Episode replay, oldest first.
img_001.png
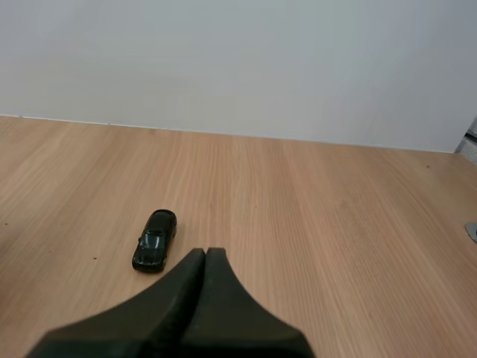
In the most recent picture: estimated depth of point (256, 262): 275 millimetres.
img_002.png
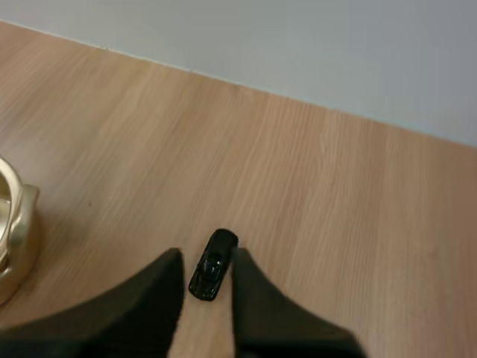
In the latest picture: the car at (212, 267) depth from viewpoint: 266 millimetres.
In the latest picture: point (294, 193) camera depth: 329 millimetres.
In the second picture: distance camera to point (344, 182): 339 millimetres.
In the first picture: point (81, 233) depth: 280 millimetres.
